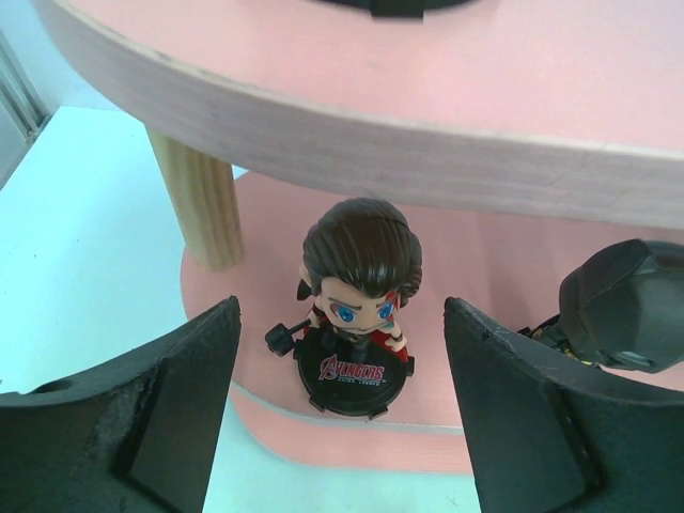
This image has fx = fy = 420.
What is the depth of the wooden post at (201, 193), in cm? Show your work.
Real span ≈ 2.9 cm
Edges: (173, 203), (233, 182)
Span in pixels = sqrt((233 - 173)^2 + (203 - 182)^2) = 64 px
Distance from the camera = focal length * real span / span in pixels = 420 * 2.9 / 64 = 19.0 cm
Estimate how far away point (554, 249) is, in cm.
26.5
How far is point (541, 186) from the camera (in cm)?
6.2
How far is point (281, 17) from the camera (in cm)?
6.5
